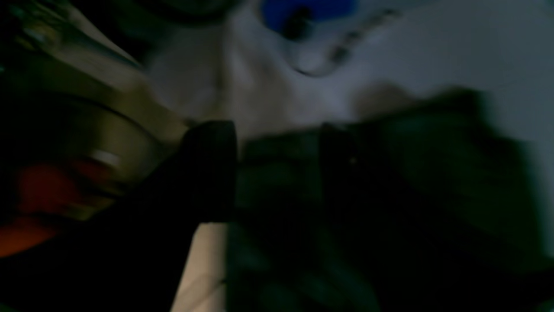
1. Which of these is closer to the viewer: the point at x=506, y=170 or the point at x=349, y=50?
point at x=506, y=170
2. Estimate how far from the lens the point at x=496, y=232 is. Measure in cm. Number only.
12.7
3. Which is more close to camera, the point at x=543, y=192 or the point at x=478, y=40?
point at x=543, y=192
4. what is distance of the point at x=239, y=36 to the camera
Measure in cm. Number only.
30.9
5. In this picture, how far from the camera is the point at x=452, y=189? Measure in cm. Number only.
14.6
6. Kindly provide the distance between the point at x=349, y=50 and the point at x=452, y=189. Measure in cm. Number only.
15.8
